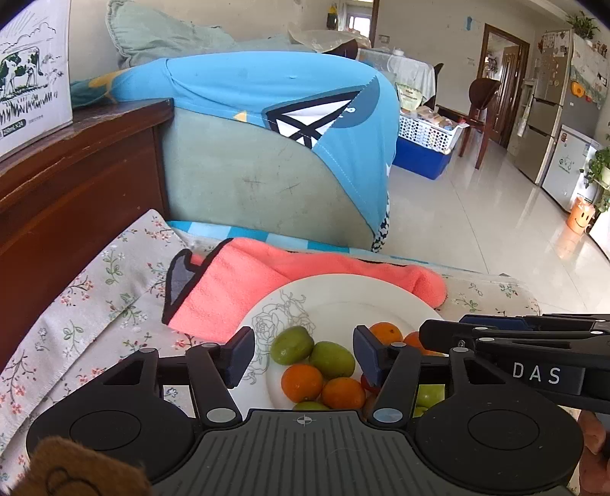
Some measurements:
Estimate the distance that separates point column 210, row 38 and point column 120, row 163.
Options: 74.6 centimeters | 158.9 centimeters
Answer: 74.6 centimeters
Guess how far point column 210, row 38 is from the lens.
Options: 458.5 centimeters | 242.2 centimeters | 67.6 centimeters | 128.0 centimeters
Answer: 67.6 centimeters
Distance between point column 132, row 277 and point column 440, row 227 please
Options: 211.3 centimeters | 116.8 centimeters
Answer: 116.8 centimeters
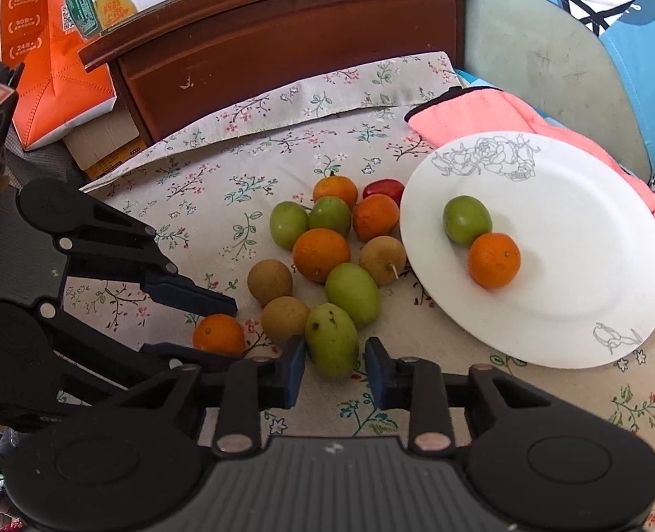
Estimate the distance that separates point column 558, row 433 and point column 480, row 66.
Options: 87.1 centimeters | 151.0 centimeters | 50.3 centimeters
Answer: 50.3 centimeters
Guess how far point column 560, row 69 is from the lens.
Options: 26.9 centimeters | 3.0 centimeters | 6.3 centimeters | 13.0 centimeters
Answer: 26.9 centimeters
Distance between point column 267, row 376 and point column 560, row 69 please
Options: 42.6 centimeters | 75.9 centimeters
Answer: 42.6 centimeters
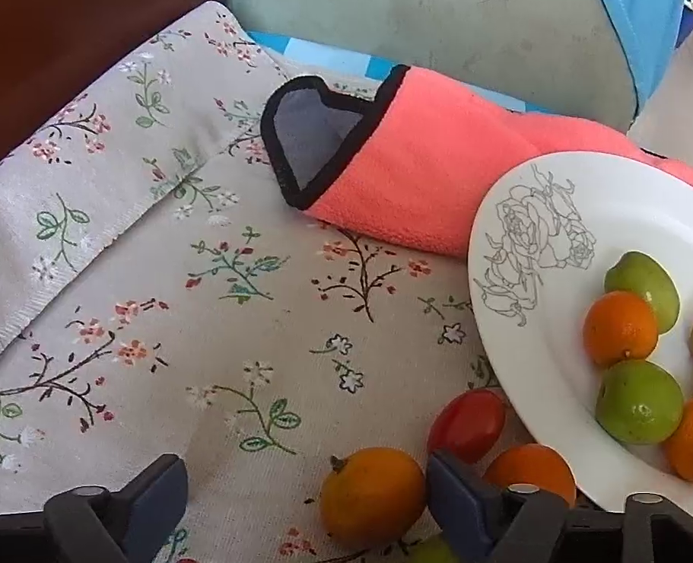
Estimate the distance that separates point column 530, row 4 and point column 36, row 206.
Options: 31.4 centimeters | 96.0 centimeters | 45.5 centimeters | 66.1 centimeters
Answer: 31.4 centimeters
Guess how far point column 568, row 40 is from the lens.
Options: 62.1 centimeters | 33.6 centimeters
Answer: 33.6 centimeters
Distance between point column 568, row 40 and point column 353, row 26 please
Options: 15.0 centimeters | 27.5 centimeters | 50.2 centimeters
Answer: 15.0 centimeters
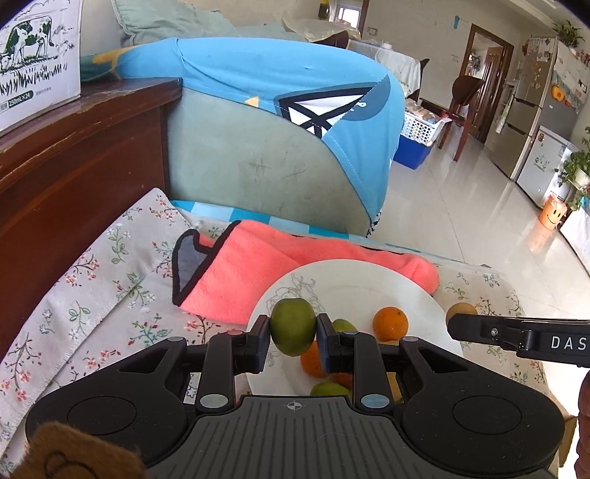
Estimate the distance that separates point column 324, row 56 and point column 139, row 261.
Options: 17.4 centimeters | 31.1 centimeters
Answer: 31.1 centimeters
Guess how far point column 392, row 296 is from the lens.
Options: 54.2 centimeters | 27.1 centimeters
Answer: 27.1 centimeters
Distance between point column 440, row 56 and point column 137, row 146 please
Options: 237.5 centimeters | 117.0 centimeters | 57.7 centimeters | 481.7 centimeters
Answer: 481.7 centimeters
